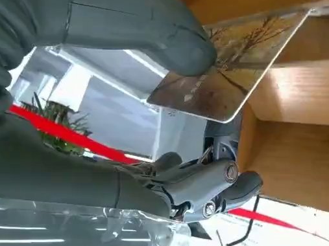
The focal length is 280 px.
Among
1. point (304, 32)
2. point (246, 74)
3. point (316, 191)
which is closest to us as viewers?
point (246, 74)

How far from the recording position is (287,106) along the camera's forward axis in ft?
0.679

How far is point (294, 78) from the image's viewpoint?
0.608ft

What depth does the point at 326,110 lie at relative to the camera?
0.188m

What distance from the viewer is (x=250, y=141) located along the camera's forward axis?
229mm

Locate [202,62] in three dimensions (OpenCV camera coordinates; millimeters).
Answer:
(14, -22, 103)

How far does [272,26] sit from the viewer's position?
0.107m

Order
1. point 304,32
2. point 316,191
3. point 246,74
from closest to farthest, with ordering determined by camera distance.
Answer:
1. point 246,74
2. point 304,32
3. point 316,191

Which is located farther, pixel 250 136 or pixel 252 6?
pixel 250 136

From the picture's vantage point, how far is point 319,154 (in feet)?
0.627

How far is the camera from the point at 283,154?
8.33 inches

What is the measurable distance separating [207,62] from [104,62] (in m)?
2.772

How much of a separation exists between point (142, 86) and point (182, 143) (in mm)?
1784

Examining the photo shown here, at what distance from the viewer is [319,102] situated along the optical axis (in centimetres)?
18.5

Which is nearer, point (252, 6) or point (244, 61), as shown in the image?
point (244, 61)

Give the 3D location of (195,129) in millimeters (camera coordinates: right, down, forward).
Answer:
(153, 32, 1342)

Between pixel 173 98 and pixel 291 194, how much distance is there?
0.140 meters

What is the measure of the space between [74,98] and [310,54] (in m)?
3.060

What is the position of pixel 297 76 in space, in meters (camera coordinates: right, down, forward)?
(0.092, -0.032, 0.182)

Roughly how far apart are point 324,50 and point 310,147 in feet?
0.348

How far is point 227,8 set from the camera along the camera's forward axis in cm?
13.8

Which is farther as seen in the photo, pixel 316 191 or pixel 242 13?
pixel 316 191
